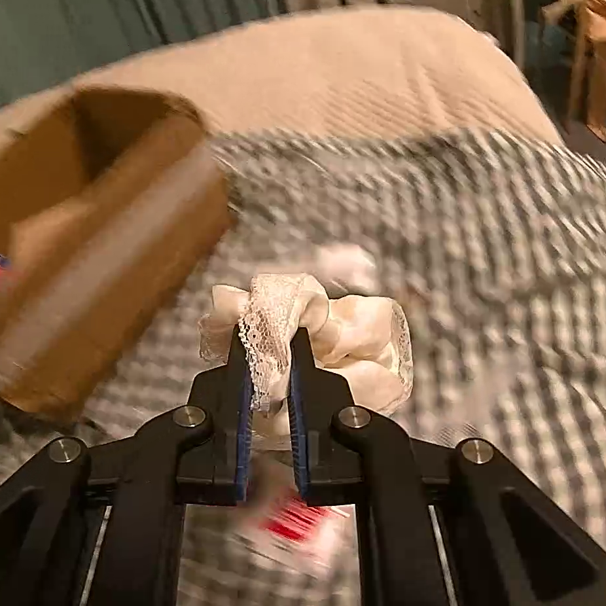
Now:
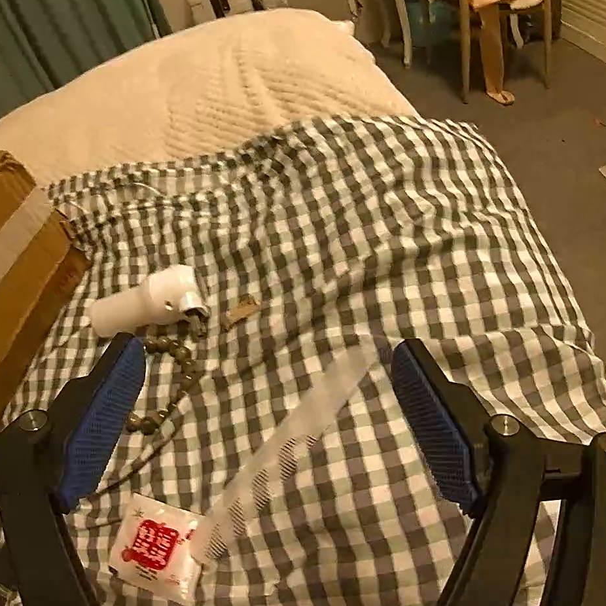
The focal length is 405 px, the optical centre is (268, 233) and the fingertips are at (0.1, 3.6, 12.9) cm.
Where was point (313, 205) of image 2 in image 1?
[479, 213]
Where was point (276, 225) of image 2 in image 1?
[442, 224]
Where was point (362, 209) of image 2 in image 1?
[524, 226]
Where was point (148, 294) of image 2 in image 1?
[318, 267]
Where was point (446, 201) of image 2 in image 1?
[591, 235]
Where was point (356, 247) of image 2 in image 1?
[517, 260]
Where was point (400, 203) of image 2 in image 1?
[557, 228]
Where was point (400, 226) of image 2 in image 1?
[555, 249]
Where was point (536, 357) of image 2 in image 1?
out of view
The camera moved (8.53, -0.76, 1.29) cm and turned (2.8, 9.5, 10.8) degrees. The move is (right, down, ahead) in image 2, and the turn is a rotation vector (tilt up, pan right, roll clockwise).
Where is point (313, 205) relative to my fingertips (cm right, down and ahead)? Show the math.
Same point in image 1: (479, 213)
Lens distortion: too large to triangulate
Estimated depth ≈ 33.0 cm
Right of the camera = (x - centre x) × depth / focal length = (313 - 268) × 33.0 / 405 = 3.7 cm
Down from the camera = (y - centre y) × depth / focal length = (205 - 233) × 33.0 / 405 = -2.3 cm
Offset = (right, down, depth) - fingertips = (3.7, -2.3, 33.0) - (0.1, 3.6, 12.9) = (3.6, -5.9, 20.1) cm
Between the fingers? no
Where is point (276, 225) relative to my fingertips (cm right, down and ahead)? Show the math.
Same point in image 1: (442, 224)
Lens distortion: too large to triangulate
Estimated depth ≈ 32.8 cm
Right of the camera = (x - centre x) × depth / focal length = (276 - 268) × 32.8 / 405 = 0.6 cm
Down from the camera = (y - centre y) × depth / focal length = (225 - 233) × 32.8 / 405 = -0.6 cm
Offset = (right, down, depth) - fingertips = (0.6, -0.6, 32.8) - (0.1, 3.6, 12.9) = (0.5, -4.2, 19.9) cm
Between the fingers? no
